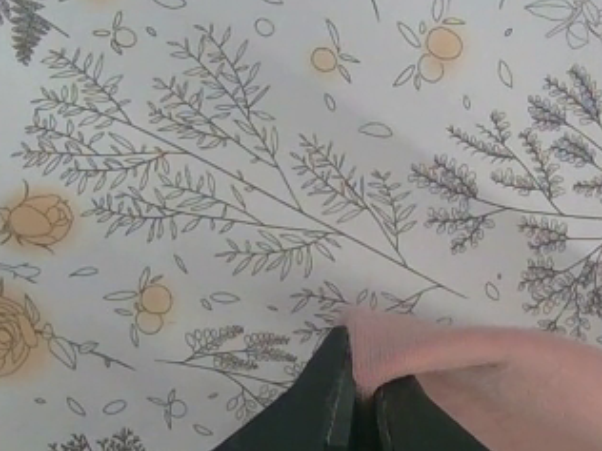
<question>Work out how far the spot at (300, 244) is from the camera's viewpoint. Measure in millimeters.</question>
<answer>about 253 mm</answer>
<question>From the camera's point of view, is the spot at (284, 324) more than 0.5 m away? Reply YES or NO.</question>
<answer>NO</answer>
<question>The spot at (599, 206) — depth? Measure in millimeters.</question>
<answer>about 261 mm</answer>
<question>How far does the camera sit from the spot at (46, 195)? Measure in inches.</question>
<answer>about 9.7 in</answer>
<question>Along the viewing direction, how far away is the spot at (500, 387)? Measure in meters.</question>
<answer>about 0.195 m</answer>
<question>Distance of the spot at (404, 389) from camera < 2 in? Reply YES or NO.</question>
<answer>NO</answer>
